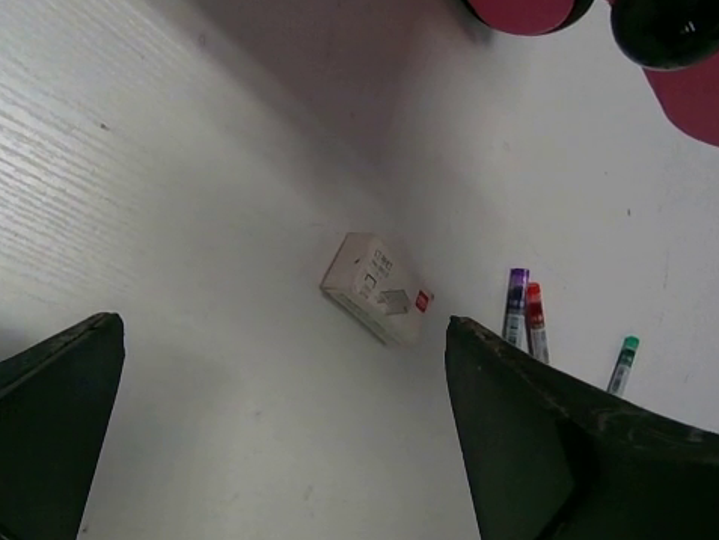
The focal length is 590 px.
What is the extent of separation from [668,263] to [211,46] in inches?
20.07

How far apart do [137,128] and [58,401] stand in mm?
114

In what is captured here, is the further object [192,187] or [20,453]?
[192,187]

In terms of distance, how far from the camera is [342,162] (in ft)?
0.867

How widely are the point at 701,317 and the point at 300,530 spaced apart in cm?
56.9

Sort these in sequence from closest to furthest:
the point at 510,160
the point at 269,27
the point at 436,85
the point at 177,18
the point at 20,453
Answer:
the point at 20,453
the point at 177,18
the point at 269,27
the point at 436,85
the point at 510,160

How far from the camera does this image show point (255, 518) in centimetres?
23.8

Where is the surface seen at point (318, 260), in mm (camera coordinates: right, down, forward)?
(-18, -4, 257)

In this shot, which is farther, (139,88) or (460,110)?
(460,110)

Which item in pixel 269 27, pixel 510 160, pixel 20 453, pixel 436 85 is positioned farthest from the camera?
pixel 510 160

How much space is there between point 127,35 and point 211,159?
0.166 feet

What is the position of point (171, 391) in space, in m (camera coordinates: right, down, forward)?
(-0.068, 0.043, 0.207)

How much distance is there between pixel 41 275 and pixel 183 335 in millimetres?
55

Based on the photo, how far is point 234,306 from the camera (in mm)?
226

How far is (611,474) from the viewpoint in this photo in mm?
72

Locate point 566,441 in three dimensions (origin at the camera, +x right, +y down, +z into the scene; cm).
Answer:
(2.8, 2.3, 8.3)

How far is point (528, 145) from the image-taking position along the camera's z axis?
15.07 inches

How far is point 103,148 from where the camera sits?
185 millimetres

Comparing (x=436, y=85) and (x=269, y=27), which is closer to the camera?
(x=269, y=27)

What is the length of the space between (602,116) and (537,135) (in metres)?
0.102

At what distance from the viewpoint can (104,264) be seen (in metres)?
0.187

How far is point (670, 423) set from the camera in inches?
3.43

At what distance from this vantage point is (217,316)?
0.220 meters
